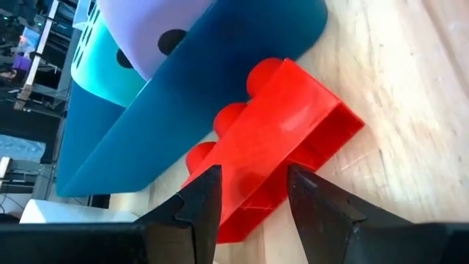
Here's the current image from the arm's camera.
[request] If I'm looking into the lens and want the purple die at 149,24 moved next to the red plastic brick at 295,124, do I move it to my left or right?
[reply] left
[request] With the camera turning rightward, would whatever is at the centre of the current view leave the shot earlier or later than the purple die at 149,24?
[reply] later
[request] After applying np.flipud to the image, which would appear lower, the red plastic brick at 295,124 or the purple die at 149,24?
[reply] the purple die
